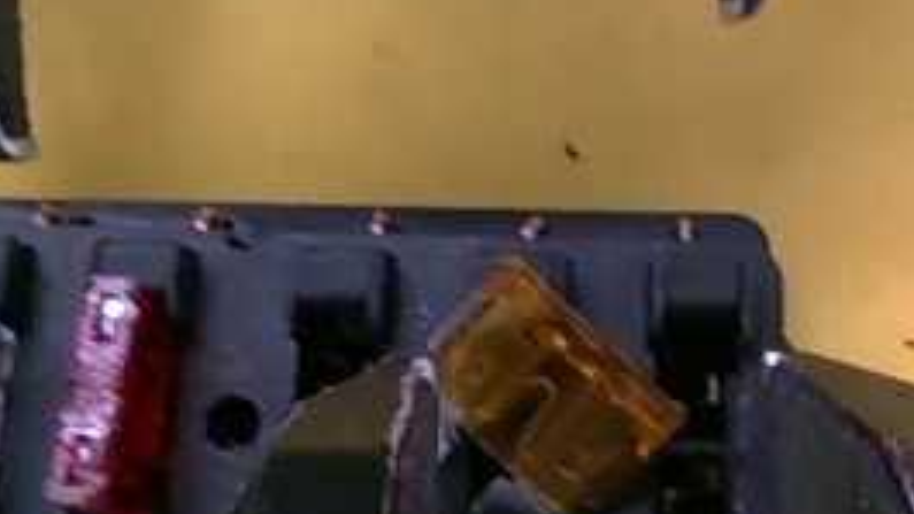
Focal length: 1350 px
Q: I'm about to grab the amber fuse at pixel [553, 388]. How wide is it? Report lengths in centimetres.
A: 1.4 centimetres
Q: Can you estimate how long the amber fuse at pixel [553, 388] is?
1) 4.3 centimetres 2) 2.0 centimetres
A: 2
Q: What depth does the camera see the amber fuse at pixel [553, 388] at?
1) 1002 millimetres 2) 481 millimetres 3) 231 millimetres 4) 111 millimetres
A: 4
